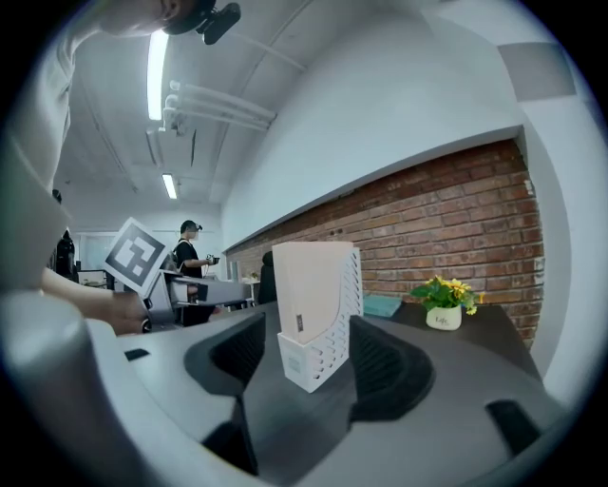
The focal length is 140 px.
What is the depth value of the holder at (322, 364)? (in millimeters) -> Approximately 267 millimeters.
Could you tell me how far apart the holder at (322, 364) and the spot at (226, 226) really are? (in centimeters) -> Looks like 400.0 centimeters.
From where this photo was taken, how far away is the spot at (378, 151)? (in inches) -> I'd estimate 23.2 inches.
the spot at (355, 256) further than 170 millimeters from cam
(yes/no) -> Yes
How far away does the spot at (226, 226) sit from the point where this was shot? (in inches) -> I'd say 140.3 inches.
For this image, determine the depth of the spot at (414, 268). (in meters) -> Around 0.598 meters.
